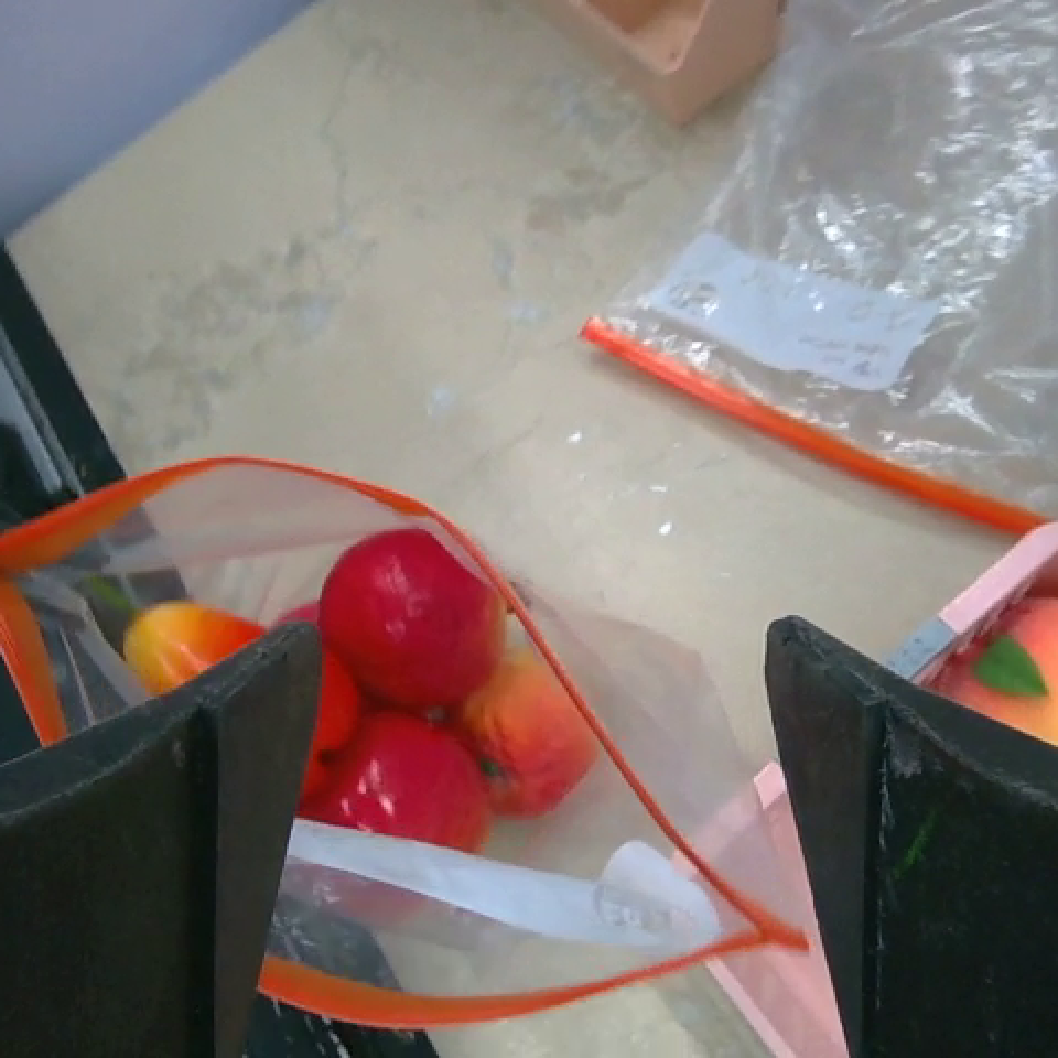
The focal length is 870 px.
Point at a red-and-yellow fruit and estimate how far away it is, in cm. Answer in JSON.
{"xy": [413, 622], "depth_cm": 29.6}
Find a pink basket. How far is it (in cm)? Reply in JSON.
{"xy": [781, 990], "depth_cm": 32.7}
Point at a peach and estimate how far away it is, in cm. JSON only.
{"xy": [530, 737], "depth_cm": 33.7}
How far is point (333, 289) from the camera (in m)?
0.534
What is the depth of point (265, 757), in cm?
12.1
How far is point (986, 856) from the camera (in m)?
0.075
